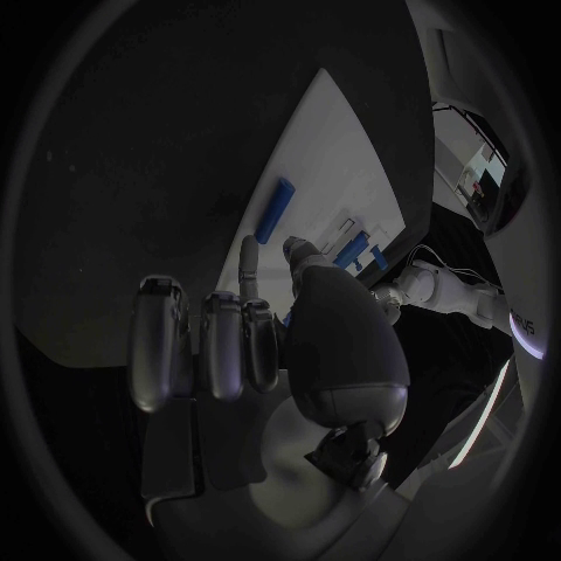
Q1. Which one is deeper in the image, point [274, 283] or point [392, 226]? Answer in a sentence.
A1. Out of point [392, 226] and point [274, 283], the one further from the camera is point [392, 226].

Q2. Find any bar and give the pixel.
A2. [271, 210]

